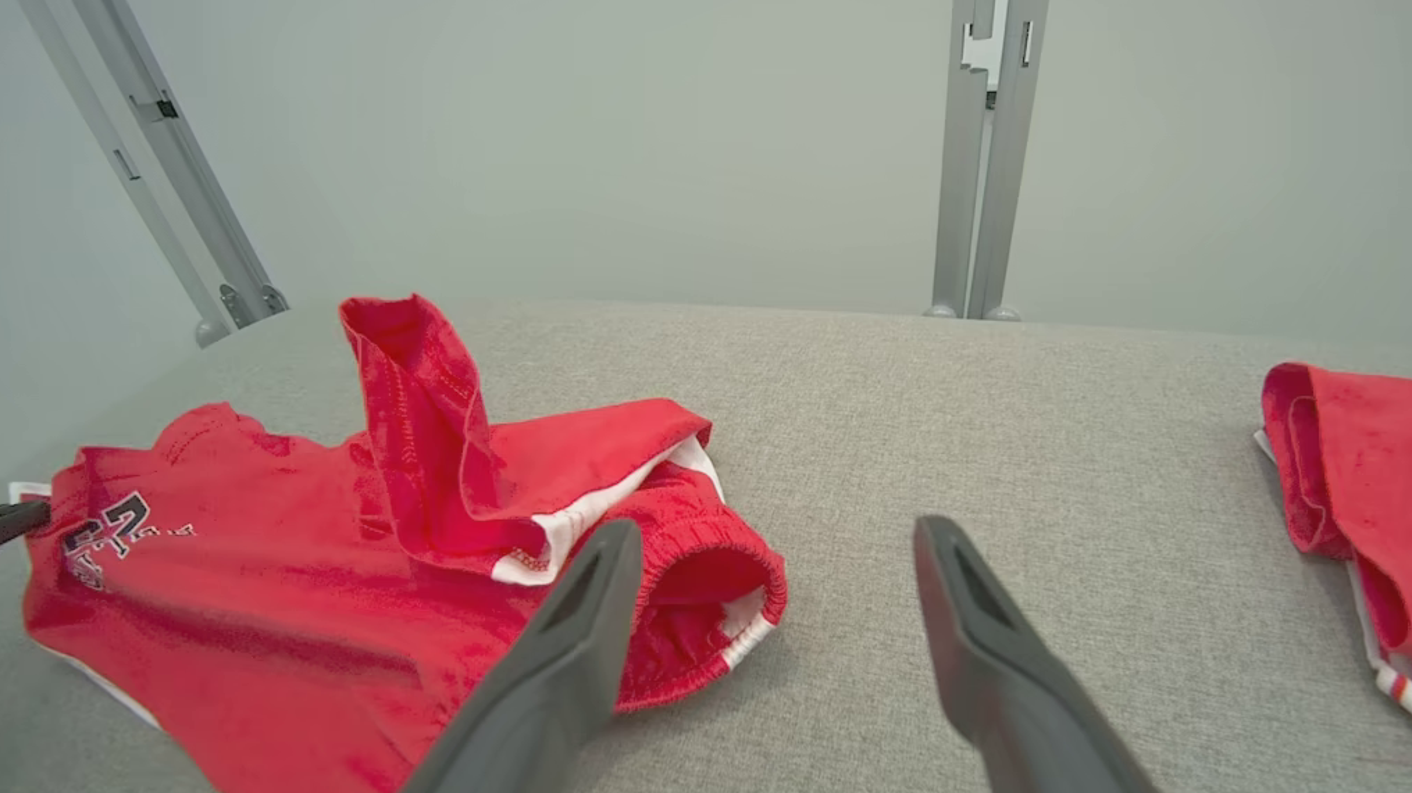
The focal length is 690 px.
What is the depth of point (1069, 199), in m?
0.657
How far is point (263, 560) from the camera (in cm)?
26.9
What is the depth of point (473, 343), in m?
0.478
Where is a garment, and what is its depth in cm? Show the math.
Position in the image: (291, 585)
Edge pixels: (129, 702), (685, 410)
Span in the image = sqrt((685 - 129)**2 + (702 - 410)**2) = 628 px
True span ~ 25.3 cm
Depth = focal length * true span / span in the image = 690 * 25.3 / 628 = 27.8 cm
